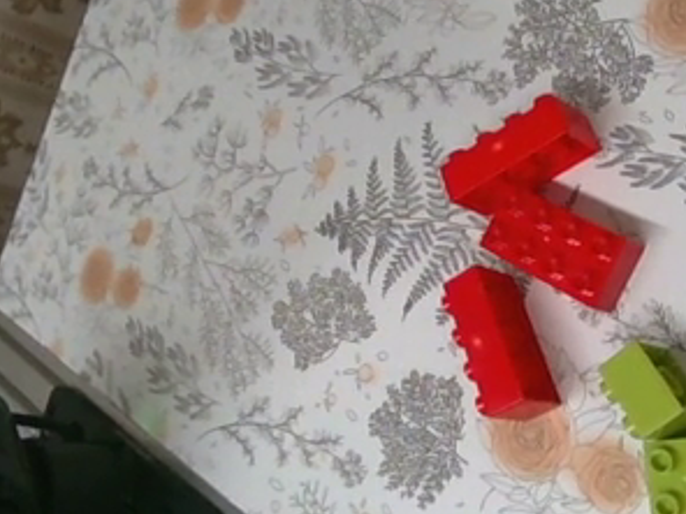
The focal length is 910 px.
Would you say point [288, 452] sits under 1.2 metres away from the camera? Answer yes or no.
yes

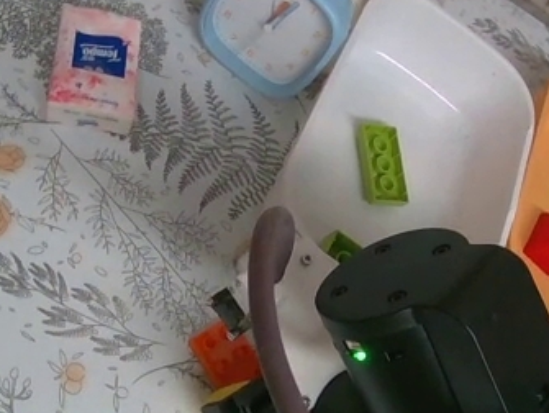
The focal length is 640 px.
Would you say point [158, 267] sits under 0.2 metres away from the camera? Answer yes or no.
no

